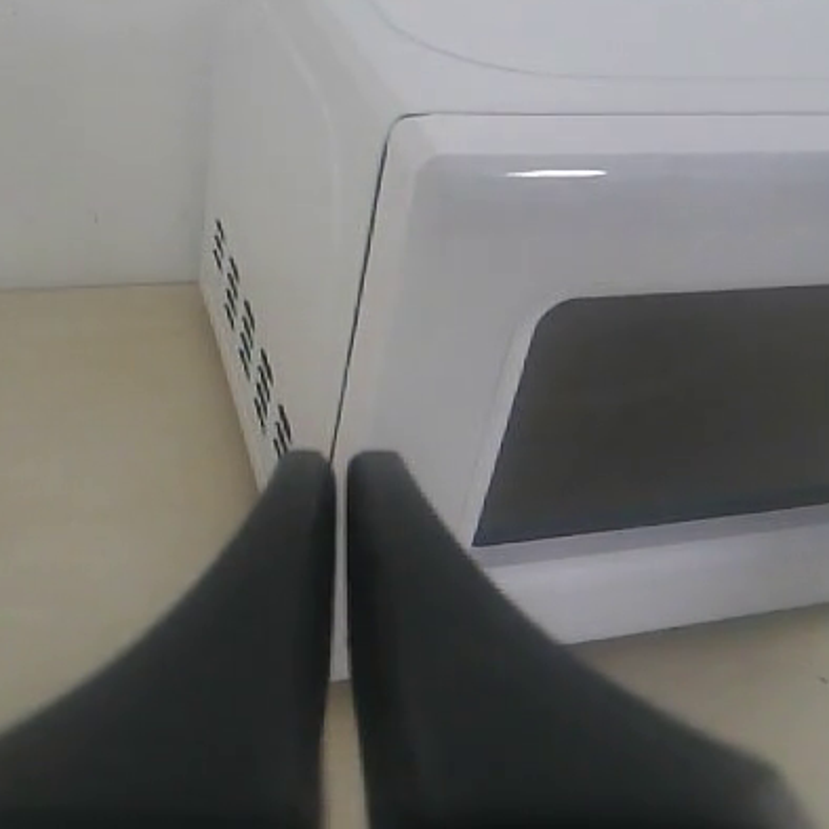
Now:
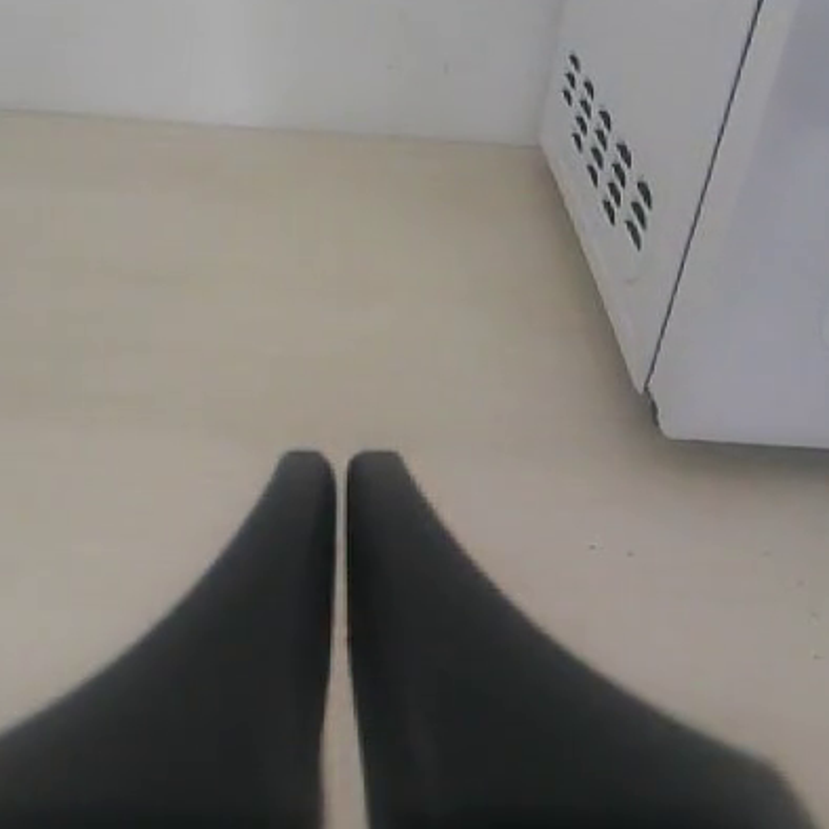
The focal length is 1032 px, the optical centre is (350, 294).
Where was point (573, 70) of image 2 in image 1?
[220, 238]
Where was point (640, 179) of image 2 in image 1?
[280, 404]
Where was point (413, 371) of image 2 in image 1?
[68, 623]
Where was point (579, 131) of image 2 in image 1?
[229, 304]
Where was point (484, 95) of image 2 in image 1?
[136, 239]
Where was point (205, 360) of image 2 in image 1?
out of view
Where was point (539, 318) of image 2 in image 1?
[202, 519]
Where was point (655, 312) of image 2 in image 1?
hidden
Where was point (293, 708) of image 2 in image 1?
on the gripper
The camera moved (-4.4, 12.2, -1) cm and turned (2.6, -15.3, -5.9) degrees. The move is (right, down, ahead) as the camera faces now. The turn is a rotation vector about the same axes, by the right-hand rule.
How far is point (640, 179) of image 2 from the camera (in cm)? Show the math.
In image 1: (280, 404)
Lens distortion: small
With the camera's turn undone = (280, 404) rotated by (-2.6, 15.3, 5.9) degrees = (545, 461)
Disparity in y = 461 - 179 = 282 px
Pixels from centre = 461 - 294 = 167 px
Depth = (focal length × move down - pixels from centre × move ahead) / disparity = (1032 × 12.2 - 167 × (-1)) / 282 = (12590.4 - (-167)) / 282 = 12757.4 / 282 = 45.2 cm
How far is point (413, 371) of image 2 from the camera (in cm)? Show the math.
In image 1: (68, 623)
Lens distortion: small
With the camera's turn undone = (68, 623) rotated by (-2.6, 15.3, 5.9) degrees = (314, 645)
Disparity in y = 645 - 371 = 274 px
Pixels from centre = 645 - 294 = 351 px
Depth = (focal length × move down - pixels from centre × move ahead) / disparity = (1032 × 12.2 - 351 × (-1)) / 274 = (12590.4 - (-351)) / 274 = 12941.4 / 274 = 47.2 cm
